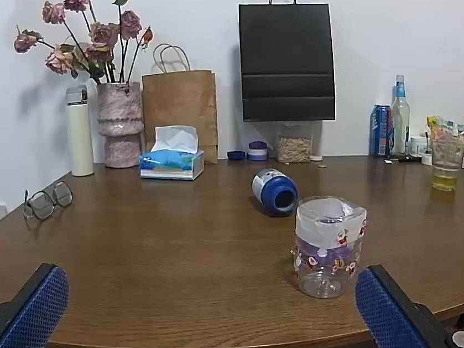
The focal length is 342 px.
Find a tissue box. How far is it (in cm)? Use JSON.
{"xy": [171, 159], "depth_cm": 81.2}
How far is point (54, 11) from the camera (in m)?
0.79
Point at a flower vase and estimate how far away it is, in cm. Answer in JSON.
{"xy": [116, 120], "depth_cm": 91.9}
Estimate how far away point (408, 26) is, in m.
0.97
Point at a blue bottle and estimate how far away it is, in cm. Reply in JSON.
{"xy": [274, 192], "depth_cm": 55.3}
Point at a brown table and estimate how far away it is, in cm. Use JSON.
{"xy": [157, 258], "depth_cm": 43.2}
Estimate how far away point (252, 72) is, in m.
0.90
